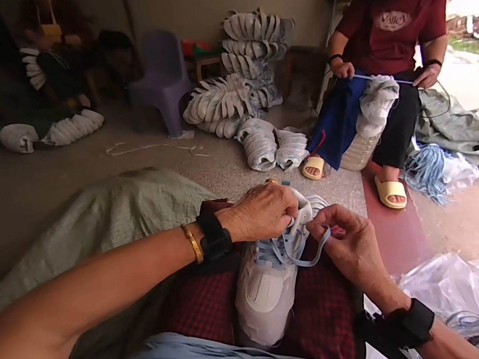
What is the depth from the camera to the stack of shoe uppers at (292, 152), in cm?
131.1
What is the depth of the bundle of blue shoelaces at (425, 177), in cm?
109.0
